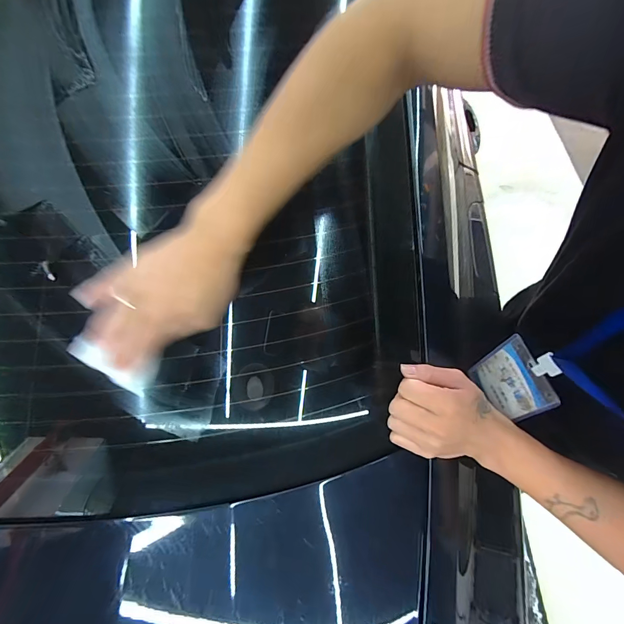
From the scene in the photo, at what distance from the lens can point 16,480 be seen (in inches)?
43.61

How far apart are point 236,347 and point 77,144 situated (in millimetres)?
483

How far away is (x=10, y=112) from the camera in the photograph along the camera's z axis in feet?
1.326

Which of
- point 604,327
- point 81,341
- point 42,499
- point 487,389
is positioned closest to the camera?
point 604,327

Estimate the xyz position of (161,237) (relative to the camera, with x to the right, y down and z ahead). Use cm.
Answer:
(-14.9, -7.4, 33.3)

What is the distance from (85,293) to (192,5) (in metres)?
0.378

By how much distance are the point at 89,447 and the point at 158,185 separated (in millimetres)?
1239

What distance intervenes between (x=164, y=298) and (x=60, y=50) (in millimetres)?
360

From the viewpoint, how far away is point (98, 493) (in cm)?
99.9

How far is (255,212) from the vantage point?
31.1 centimetres

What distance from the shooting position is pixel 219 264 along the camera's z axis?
1.036 ft

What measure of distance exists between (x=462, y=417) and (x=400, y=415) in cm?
6.3

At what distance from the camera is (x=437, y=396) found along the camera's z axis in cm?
35.1

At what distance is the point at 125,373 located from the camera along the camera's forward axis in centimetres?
35.5

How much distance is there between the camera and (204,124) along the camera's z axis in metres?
0.404

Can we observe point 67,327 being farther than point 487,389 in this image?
No

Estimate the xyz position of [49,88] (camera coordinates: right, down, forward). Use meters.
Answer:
(-0.312, -0.267, 0.400)

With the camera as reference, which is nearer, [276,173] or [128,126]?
[276,173]

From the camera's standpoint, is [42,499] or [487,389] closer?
[487,389]

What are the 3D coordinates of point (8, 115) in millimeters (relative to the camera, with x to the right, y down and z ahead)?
(-366, -237, 405)

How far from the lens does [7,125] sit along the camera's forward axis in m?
0.402

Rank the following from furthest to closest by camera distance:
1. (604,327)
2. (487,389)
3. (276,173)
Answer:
(487,389) → (276,173) → (604,327)
